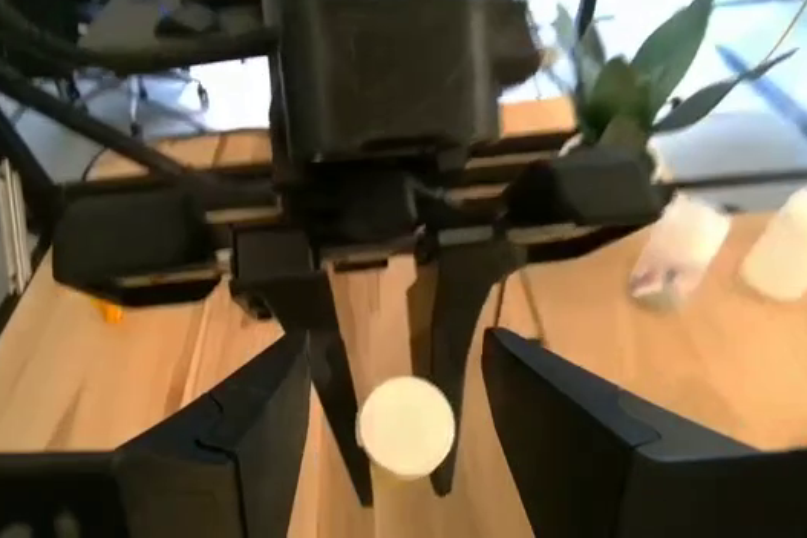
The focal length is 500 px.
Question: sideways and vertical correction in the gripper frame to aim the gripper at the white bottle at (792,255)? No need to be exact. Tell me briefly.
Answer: Move the gripper 23cm to the right and 3cm down.

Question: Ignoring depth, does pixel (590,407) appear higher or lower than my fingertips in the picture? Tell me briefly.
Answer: In the picture, pixel (590,407) appears lower than the fingertips.

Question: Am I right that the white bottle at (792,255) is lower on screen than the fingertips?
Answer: No.

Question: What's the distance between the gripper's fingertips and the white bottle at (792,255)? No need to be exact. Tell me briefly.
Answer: Estimated at 28cm.

